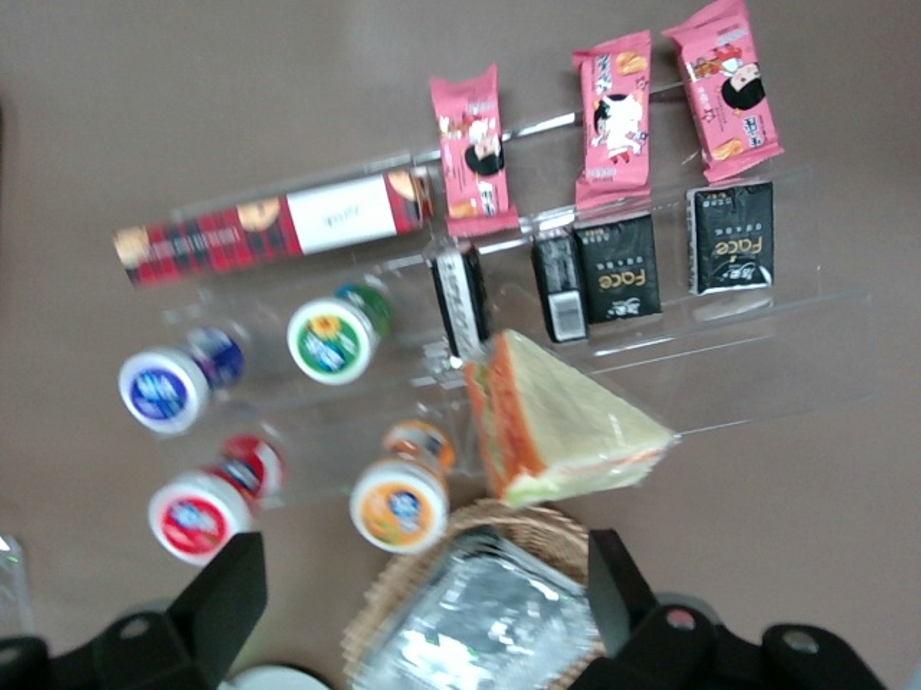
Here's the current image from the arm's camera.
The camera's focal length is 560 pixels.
Operator: Vertically in the frame, which direction is the black packet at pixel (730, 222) from the sandwich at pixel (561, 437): down or up?
Robot: up
Operator: In the wrist camera image, does the sandwich need to be moved right or left to be at the black packet?
Robot: right
